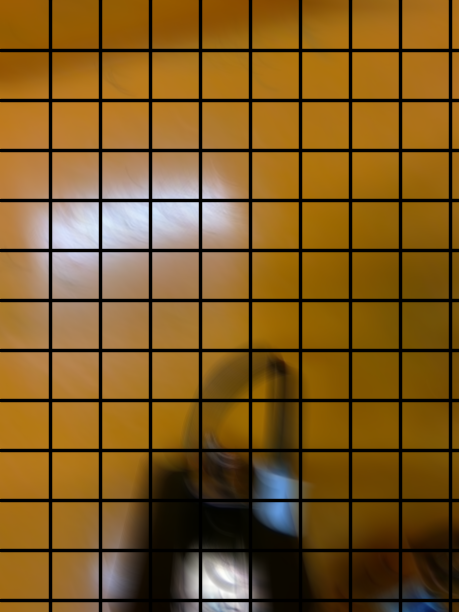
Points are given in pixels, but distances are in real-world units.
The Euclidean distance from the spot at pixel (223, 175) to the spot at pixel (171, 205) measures 1.6 centimeters.
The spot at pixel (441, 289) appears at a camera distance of 9.5 centimeters.
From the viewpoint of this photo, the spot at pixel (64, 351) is 10.9 centimeters away.
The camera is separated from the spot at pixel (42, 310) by 10.9 centimeters.
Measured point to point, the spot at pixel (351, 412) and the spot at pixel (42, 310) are 9.2 centimeters apart.
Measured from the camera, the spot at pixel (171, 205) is 10.2 centimeters away.
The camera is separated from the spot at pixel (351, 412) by 10.0 centimeters.
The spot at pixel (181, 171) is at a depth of 10.1 centimeters.
